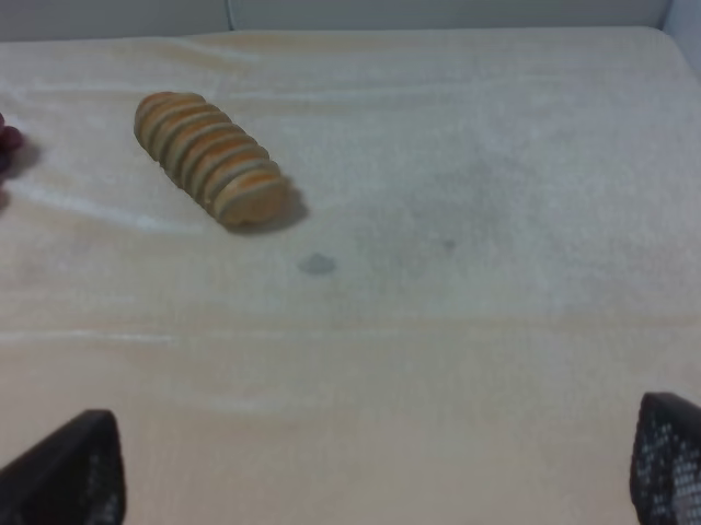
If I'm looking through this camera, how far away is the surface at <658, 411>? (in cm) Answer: 10.9 cm
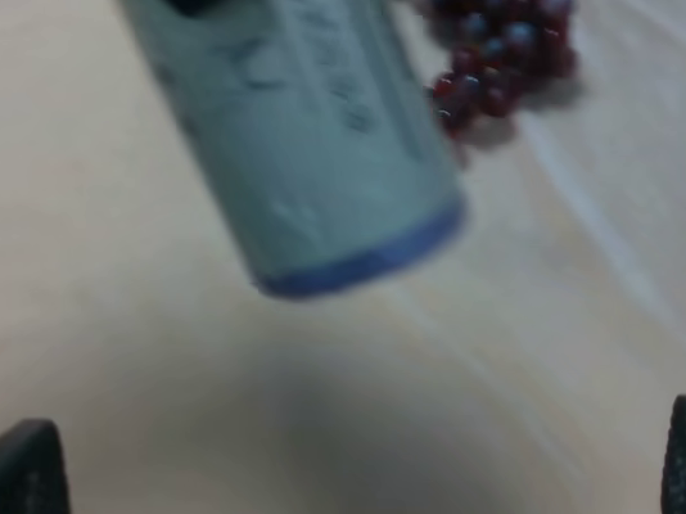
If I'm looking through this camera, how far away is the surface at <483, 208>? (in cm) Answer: 42.3 cm
